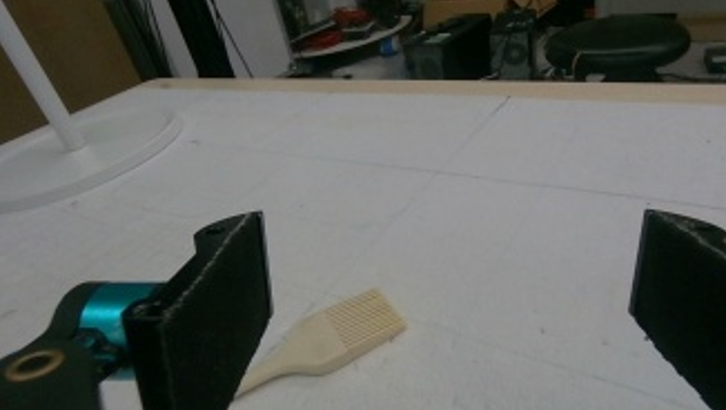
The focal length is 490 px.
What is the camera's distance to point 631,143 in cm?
30.2

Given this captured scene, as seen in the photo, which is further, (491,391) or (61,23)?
(61,23)

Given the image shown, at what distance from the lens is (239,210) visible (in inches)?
13.63

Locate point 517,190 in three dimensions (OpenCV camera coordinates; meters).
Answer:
(0.094, -0.009, 0.287)

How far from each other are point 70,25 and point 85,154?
1.700 m

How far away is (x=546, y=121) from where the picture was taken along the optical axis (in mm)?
356

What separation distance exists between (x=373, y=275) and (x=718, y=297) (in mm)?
190

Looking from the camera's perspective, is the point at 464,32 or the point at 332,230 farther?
the point at 464,32

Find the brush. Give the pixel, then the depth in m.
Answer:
(335, 328), 0.220 m

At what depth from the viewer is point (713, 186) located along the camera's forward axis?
0.809 feet

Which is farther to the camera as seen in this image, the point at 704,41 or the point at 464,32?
the point at 704,41

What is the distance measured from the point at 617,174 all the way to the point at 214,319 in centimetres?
26.6

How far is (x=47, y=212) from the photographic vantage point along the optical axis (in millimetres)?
426

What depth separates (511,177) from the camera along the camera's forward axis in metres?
0.302

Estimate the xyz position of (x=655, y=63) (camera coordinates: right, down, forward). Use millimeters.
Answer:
(630, -305, 999)

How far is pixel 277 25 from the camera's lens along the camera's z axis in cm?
273.5

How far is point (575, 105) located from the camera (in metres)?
0.367

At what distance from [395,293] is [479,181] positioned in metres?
0.108
